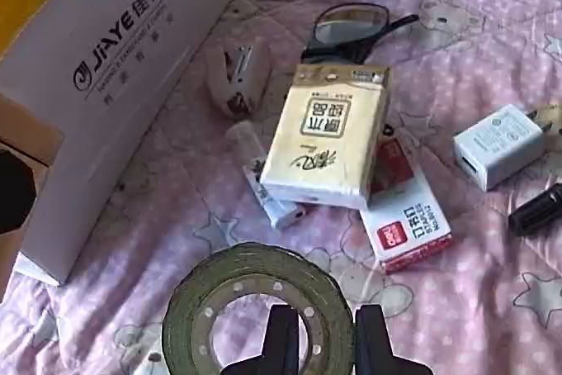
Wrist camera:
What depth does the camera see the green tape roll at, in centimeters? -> Around 12.3 cm
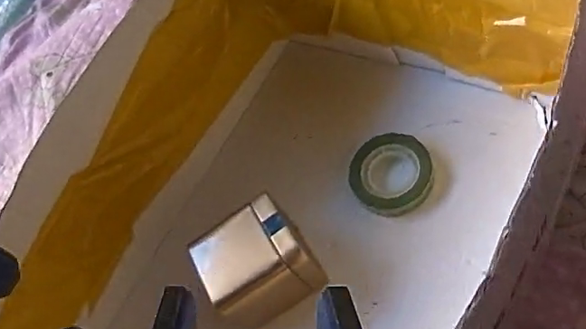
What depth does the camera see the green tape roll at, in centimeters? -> Around 31.4 cm
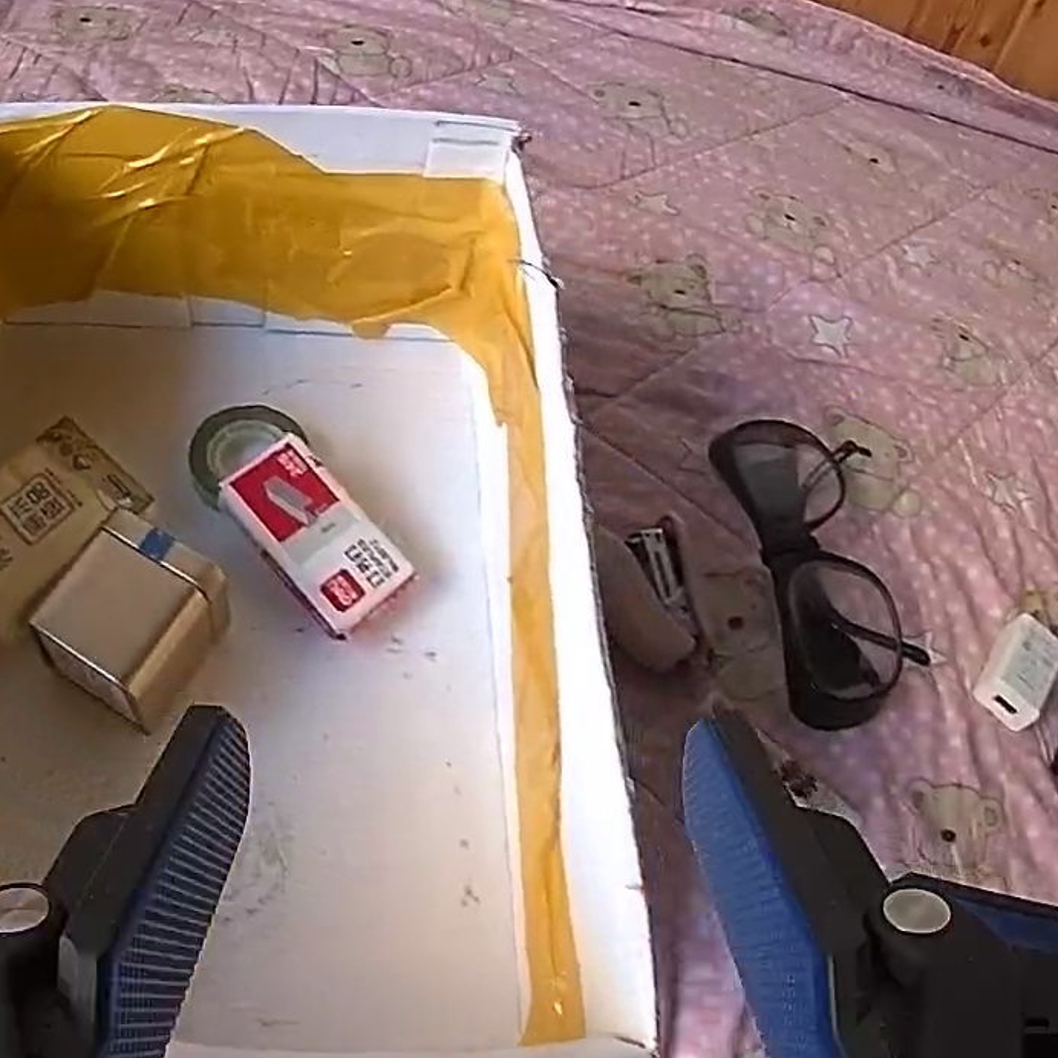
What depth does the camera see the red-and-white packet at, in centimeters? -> Around 33.9 cm
